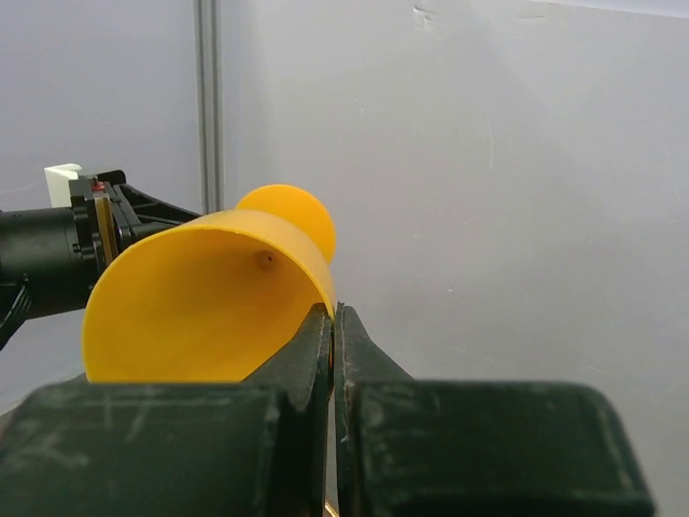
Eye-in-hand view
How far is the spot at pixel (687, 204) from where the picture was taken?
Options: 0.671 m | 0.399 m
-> 0.399 m
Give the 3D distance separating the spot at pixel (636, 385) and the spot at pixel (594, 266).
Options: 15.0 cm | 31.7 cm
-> 15.0 cm
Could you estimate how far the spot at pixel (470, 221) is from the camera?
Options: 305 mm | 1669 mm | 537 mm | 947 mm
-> 537 mm
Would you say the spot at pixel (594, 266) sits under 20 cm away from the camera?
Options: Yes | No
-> No
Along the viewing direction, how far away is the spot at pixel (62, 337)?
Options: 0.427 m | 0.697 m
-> 0.697 m
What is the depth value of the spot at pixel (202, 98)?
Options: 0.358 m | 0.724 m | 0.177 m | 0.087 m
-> 0.724 m
